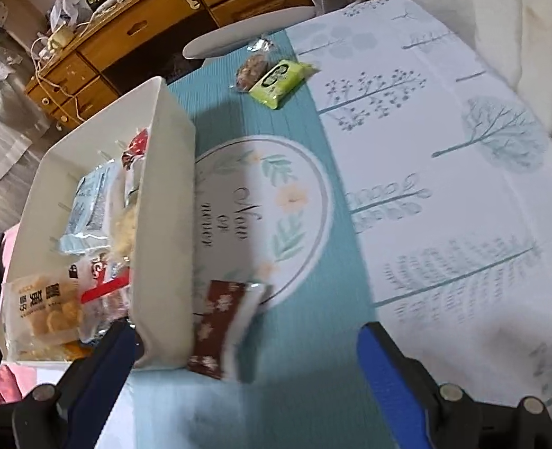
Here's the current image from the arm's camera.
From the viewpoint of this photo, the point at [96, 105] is 45.5 in away.
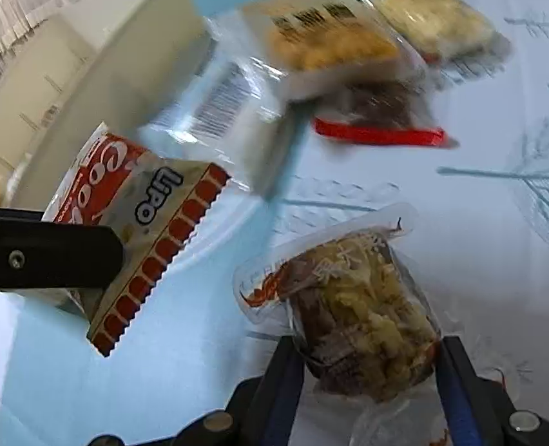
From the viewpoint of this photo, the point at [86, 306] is 4.6 in away.
